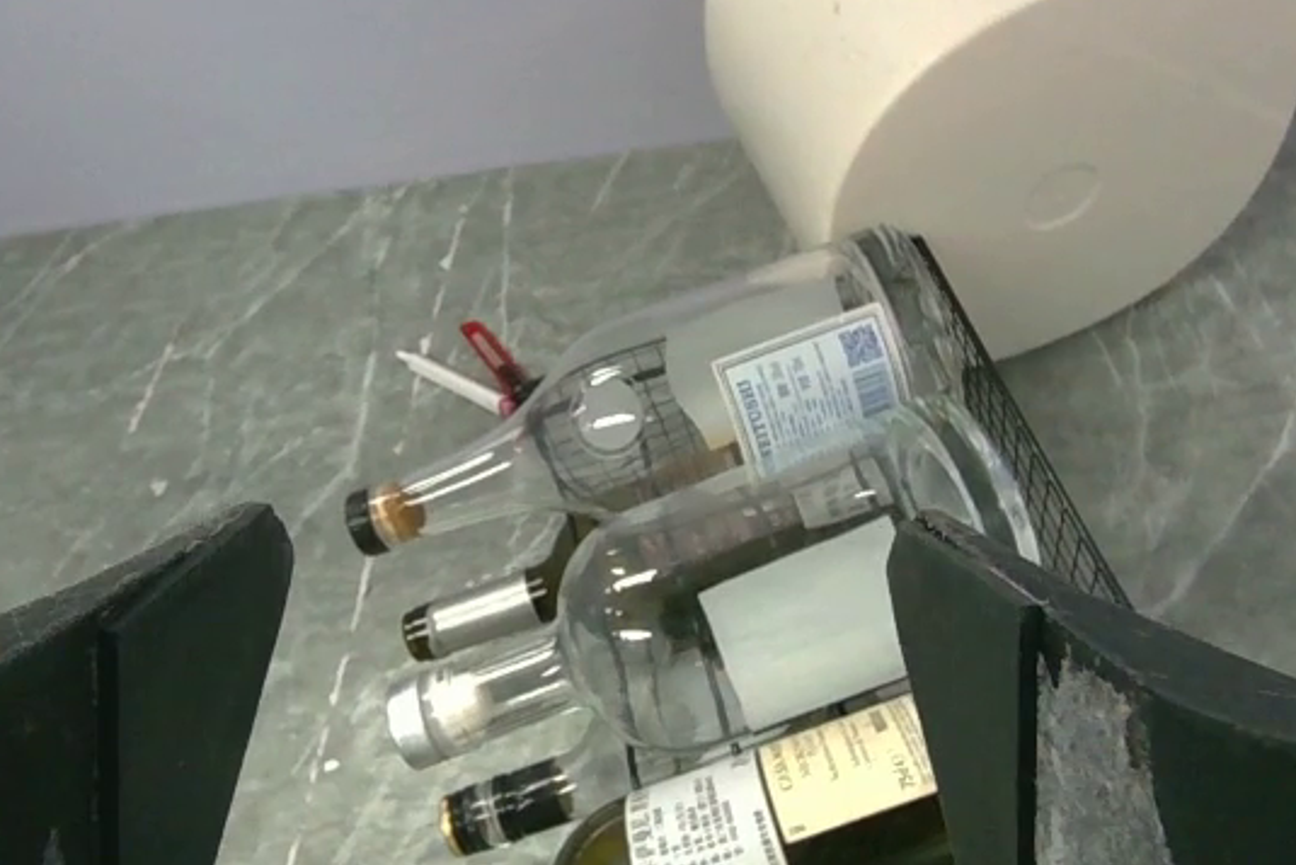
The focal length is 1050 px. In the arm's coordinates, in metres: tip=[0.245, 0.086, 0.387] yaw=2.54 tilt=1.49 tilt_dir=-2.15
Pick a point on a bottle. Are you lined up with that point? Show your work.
Bottle: pixel (710, 384)
Spot straight below the gripper: (795, 856)
Offset right in the image ≈ -0.016 m
Offset up in the image ≈ 0.168 m
Image right, in the arm's axes = (cos(yaw), sin(yaw)) = (cos(2.54), sin(2.54)) = (-0.824, 0.566)
Image up, in the arm's axes = (-sin(yaw), cos(yaw)) = (-0.566, -0.824)
Move = offset right × image right + offset up × image up = -0.016 × (-0.824, 0.566) + 0.168 × (-0.566, -0.824) = (-0.082, -0.147) m
Target = tip + move = (0.245, 0.086) + (-0.082, -0.147) = (0.163, -0.061) m
Length of the move = √((-0.082)² + (-0.147)²) = 0.168 m
Lined up (within 0.02 m)? 0.168 ≥ 0.02, so no
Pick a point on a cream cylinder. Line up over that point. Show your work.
Cream cylinder: pixel (1011, 27)
Spot straight below the gripper: (795, 856)
Offset right in the image ≈ 0.114 m
Offset up in the image ≈ 0.271 m
Image right, in the arm's axes = (cos(yaw), sin(yaw)) = (cos(2.54), sin(2.54)) = (-0.824, 0.566)
Image up, in the arm's axes = (-sin(yaw), cos(yaw)) = (-0.566, -0.824)
Move = offset right × image right + offset up × image up = 0.114 × (-0.824, 0.566) + 0.271 × (-0.566, -0.824) = (-0.247, -0.159) m
Target = tip + move = (0.245, 0.086) + (-0.247, -0.159) = (-0.002, -0.073) m
Length of the move = √((-0.247)² + (-0.159)²) = 0.294 m
Already lined up (within 0.02 m)? 0.294 ≥ 0.02, so no
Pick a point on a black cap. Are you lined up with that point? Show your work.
Black cap: pixel (369, 541)
Spot straight below the gripper: (795, 856)
Offset right in the image ≈ -0.168 m
Offset up in the image ≈ 0.136 m
Image right, in the arm's axes = (cos(yaw), sin(yaw)) = (cos(2.54), sin(2.54)) = (-0.824, 0.566)
Image up, in the arm's axes = (-sin(yaw), cos(yaw)) = (-0.566, -0.824)
Move = offset right × image right + offset up × image up = -0.168 × (-0.824, 0.566) + 0.136 × (-0.566, -0.824) = (0.061, -0.207) m
Target = tip + move = (0.245, 0.086) + (0.061, -0.207) = (0.306, -0.121) m
Length of the move = √(0.061² + (-0.207)²) = 0.216 m
Lined up (within 0.02 m)? 0.216 ≥ 0.02, so no
